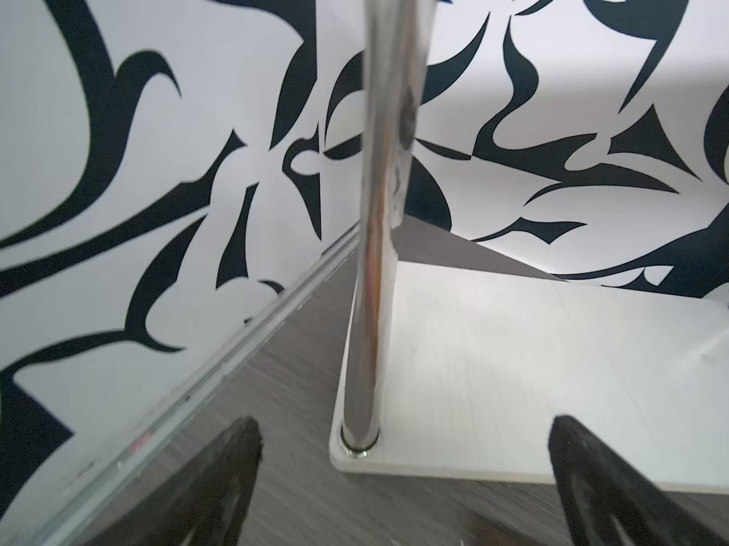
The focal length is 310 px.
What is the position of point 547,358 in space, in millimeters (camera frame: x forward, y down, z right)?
(269, 75, 171)

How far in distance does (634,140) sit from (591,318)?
22.9cm

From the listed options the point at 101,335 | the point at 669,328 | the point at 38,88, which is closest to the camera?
the point at 38,88

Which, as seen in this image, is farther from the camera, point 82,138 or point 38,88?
point 82,138

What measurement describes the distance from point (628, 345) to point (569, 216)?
0.210 metres

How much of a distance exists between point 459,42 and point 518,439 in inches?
17.10

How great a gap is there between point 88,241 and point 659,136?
58.3cm

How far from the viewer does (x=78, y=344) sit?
267 millimetres

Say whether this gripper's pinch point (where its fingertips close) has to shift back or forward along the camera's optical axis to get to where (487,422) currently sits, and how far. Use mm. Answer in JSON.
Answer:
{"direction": "forward", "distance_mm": 129}

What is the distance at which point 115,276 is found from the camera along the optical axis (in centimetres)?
27.2

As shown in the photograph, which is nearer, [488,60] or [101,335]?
[101,335]

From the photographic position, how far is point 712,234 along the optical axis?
14.01 inches

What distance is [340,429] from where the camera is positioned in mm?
215

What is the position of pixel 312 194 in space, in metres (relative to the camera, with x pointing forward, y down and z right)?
(0.447, -0.107, -0.071)

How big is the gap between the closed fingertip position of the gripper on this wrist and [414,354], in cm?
17.0

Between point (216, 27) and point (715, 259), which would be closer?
point (216, 27)

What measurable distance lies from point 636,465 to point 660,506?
0.231 m

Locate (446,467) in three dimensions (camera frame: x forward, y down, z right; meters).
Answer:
(0.204, 0.122, 0.056)

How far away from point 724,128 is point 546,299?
280mm

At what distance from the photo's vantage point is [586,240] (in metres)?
0.434

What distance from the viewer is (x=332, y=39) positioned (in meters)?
0.370

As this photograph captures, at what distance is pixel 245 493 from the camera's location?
9.5cm

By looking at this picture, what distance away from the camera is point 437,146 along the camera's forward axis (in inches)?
18.26

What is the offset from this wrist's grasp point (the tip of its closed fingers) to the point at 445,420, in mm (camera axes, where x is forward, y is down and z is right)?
(129, 55, 50)

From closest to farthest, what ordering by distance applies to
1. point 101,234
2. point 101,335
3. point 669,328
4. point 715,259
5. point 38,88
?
point 38,88, point 101,234, point 101,335, point 669,328, point 715,259

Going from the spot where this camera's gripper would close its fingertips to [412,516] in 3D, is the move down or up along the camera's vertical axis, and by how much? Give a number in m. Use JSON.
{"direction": "down", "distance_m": 0.128}

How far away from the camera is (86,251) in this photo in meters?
0.248
